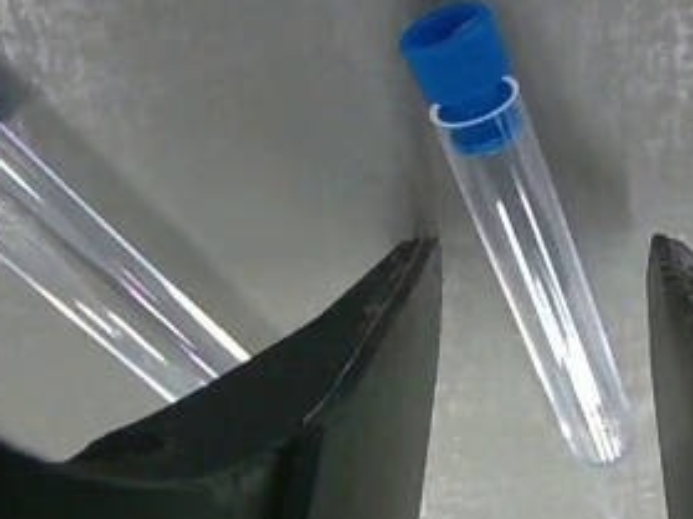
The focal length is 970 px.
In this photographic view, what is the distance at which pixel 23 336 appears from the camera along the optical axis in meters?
0.163

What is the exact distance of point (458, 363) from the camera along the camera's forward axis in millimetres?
168

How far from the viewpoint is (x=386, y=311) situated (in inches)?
4.43

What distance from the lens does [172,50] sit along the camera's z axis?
136 mm

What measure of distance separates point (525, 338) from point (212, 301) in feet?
0.168

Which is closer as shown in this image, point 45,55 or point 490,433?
point 45,55

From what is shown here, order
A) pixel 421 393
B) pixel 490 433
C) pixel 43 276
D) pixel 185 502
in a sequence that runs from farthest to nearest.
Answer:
pixel 490 433 → pixel 43 276 → pixel 421 393 → pixel 185 502

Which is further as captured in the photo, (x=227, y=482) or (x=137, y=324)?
(x=137, y=324)

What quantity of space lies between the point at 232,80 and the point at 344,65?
0.016 m

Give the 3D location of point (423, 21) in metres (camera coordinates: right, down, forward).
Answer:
(0.010, -0.032, 0.129)

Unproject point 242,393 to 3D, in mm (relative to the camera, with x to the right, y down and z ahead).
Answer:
(-9, 12, 93)

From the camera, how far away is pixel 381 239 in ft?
0.503

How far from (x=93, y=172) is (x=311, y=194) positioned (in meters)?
0.031

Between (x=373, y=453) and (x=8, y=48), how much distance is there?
0.077 m

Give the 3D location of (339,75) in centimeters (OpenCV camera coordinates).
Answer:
(-0.1, -2.6, 13.8)

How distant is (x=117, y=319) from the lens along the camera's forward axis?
0.160 m

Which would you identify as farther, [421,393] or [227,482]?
[421,393]

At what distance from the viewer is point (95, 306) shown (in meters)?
0.159

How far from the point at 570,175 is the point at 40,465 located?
0.114m

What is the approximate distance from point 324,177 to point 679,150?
0.055m

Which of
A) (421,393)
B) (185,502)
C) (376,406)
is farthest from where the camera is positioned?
(421,393)

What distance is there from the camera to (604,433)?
177 millimetres

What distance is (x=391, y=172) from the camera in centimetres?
14.6
